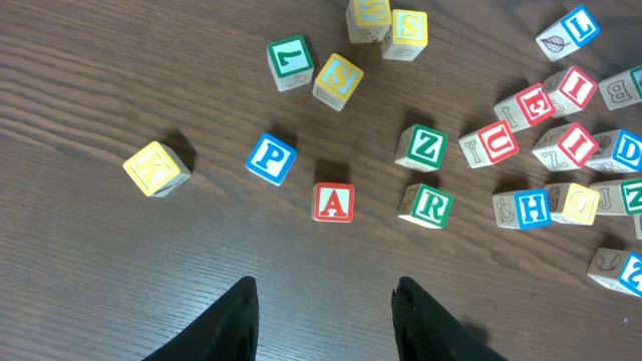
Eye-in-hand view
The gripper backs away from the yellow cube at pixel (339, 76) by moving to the left.
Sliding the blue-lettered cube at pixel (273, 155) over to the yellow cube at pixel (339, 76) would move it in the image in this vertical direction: up.
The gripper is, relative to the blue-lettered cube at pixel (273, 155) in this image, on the right.
